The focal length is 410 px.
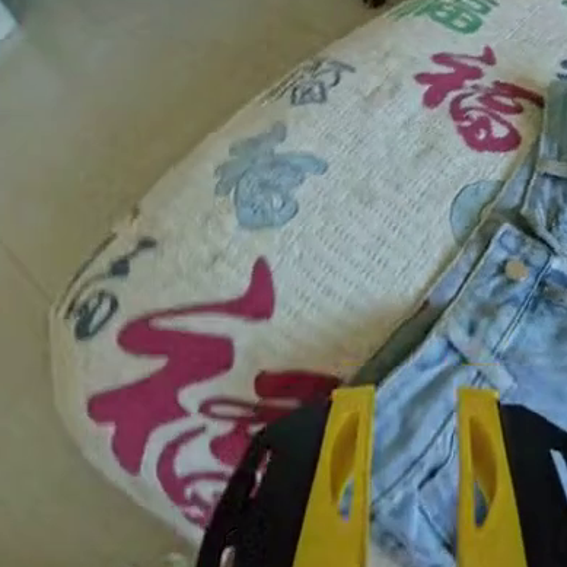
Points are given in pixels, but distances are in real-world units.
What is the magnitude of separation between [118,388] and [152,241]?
0.105 metres

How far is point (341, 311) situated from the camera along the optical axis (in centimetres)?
27.1

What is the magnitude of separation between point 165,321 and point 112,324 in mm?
43

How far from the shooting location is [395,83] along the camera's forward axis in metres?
0.330

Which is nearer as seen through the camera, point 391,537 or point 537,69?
point 391,537

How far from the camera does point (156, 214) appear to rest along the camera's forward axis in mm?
318

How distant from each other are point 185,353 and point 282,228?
0.345ft

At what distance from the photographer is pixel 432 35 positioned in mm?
349

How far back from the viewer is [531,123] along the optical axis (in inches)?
12.42

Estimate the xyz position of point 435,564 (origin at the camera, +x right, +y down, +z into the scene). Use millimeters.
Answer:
(88, 178, 205)

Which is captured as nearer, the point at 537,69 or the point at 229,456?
the point at 229,456

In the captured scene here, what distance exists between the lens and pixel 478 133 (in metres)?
0.312

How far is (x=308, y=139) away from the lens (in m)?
0.316

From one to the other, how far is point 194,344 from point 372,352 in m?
0.116

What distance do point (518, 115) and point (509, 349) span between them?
22.0cm

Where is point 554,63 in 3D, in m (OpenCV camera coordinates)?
(0.249, -0.244, 0.332)

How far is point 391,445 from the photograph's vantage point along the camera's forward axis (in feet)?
0.752

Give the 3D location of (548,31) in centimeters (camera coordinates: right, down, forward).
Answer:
(25.4, -29.6, 34.6)

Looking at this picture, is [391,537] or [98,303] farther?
[98,303]

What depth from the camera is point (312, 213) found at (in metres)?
0.293

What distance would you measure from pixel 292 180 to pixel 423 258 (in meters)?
0.111
